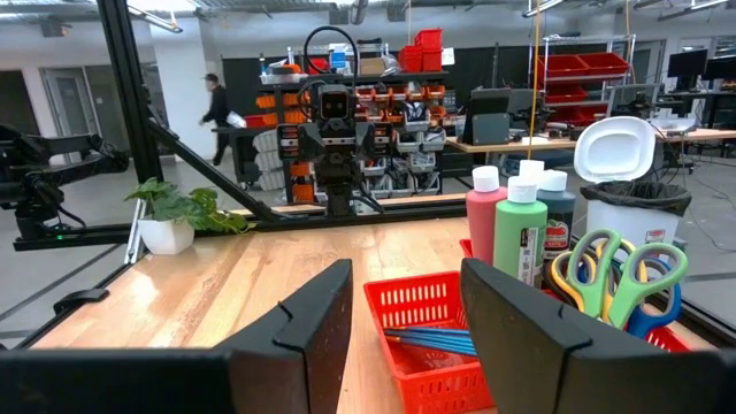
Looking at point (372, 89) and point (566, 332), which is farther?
point (372, 89)

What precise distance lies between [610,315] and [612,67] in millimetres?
5109

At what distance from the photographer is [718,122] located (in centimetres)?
442.8

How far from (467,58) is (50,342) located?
4.881 m

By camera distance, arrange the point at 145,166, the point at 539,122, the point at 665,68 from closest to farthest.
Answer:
the point at 145,166 → the point at 539,122 → the point at 665,68

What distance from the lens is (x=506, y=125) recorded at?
88.29 inches

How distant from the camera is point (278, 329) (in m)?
0.065

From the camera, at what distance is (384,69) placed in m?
2.208

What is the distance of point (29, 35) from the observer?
4.222 m

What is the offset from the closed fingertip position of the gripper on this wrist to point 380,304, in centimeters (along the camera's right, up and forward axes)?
(0.2, -8.3, 29.5)

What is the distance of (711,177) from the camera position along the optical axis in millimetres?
3860

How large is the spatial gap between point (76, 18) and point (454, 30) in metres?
4.471

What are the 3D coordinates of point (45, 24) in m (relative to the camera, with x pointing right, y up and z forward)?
(-3.695, 2.116, 4.238)

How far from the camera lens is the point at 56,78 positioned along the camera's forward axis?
14.226ft

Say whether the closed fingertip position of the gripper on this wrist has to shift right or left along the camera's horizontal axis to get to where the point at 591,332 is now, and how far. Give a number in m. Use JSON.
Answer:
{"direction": "right", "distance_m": 0.027}

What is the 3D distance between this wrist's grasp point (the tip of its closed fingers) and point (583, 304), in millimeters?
277

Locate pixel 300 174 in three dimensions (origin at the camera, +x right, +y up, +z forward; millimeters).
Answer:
(-462, 242, 2536)

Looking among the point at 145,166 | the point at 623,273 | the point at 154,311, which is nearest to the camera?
the point at 623,273

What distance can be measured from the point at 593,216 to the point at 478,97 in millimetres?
913

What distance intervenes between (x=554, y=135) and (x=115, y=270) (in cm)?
254.3

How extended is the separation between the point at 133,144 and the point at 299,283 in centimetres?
42.5

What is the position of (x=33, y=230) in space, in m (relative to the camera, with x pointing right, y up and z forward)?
(-0.647, -0.040, 0.714)

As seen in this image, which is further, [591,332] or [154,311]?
[154,311]

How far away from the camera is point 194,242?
0.716 metres

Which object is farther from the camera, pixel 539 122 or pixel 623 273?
pixel 539 122

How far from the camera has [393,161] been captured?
7.882 feet

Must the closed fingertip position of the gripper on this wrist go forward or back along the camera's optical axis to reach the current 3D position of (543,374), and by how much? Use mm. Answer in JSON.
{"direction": "back", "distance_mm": 44}
